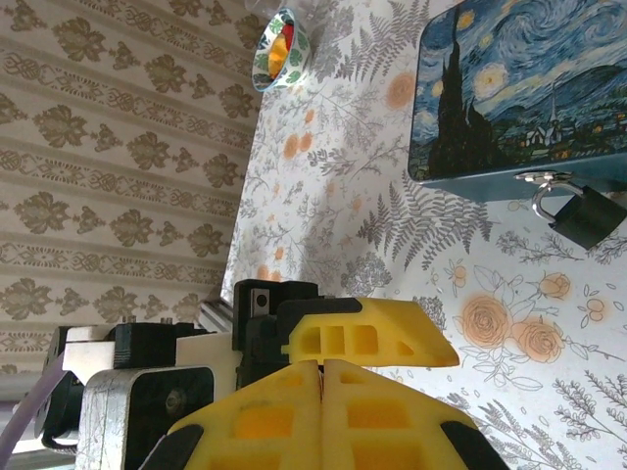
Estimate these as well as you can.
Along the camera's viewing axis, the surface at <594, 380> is 0.231 metres out.
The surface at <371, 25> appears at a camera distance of 0.471 metres.
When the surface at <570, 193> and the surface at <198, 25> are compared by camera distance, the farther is the surface at <198, 25>.
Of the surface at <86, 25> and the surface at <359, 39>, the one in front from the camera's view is the surface at <359, 39>.
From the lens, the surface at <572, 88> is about 0.198 metres away.
